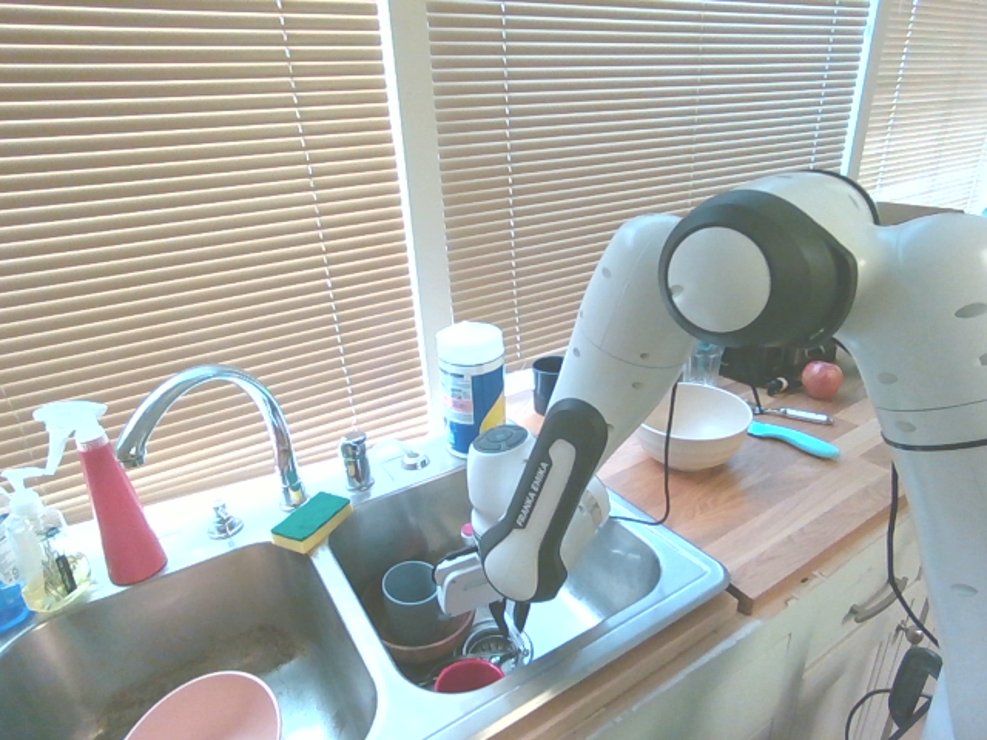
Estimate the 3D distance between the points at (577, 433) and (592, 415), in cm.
2.2
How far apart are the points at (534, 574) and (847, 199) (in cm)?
43.2
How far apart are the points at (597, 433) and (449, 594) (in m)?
0.365
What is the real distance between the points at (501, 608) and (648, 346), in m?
0.493
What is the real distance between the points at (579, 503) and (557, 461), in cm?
5.0
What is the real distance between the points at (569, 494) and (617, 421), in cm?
8.4
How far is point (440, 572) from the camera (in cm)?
78.7
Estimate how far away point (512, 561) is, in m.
0.626
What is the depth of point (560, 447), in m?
0.569
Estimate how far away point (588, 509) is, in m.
0.687
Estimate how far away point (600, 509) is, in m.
0.704
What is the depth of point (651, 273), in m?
0.497
